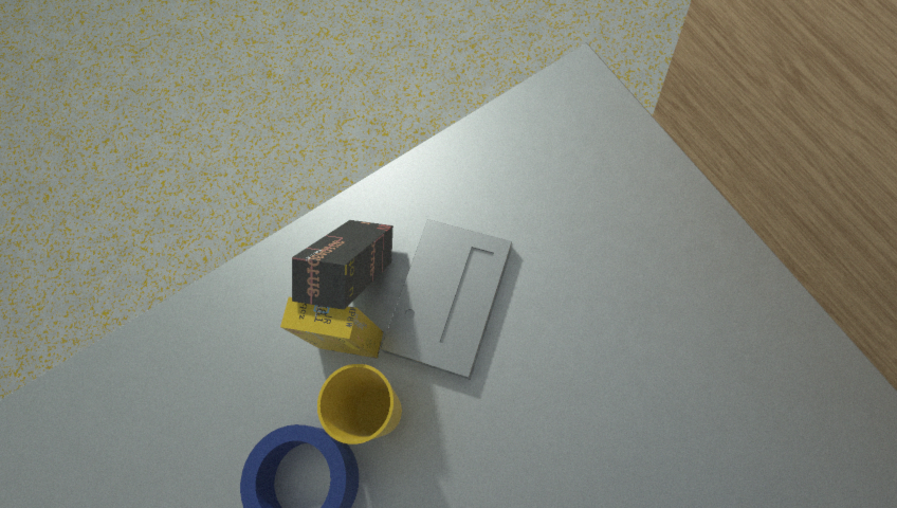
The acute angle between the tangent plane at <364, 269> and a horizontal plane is 90 degrees.
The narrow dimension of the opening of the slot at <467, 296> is 3cm.
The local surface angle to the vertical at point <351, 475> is 0 degrees.
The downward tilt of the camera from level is 70 degrees.
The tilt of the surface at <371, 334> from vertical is 0 degrees.
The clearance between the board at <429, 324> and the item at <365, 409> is 3cm.
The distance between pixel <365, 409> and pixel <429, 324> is 11cm.
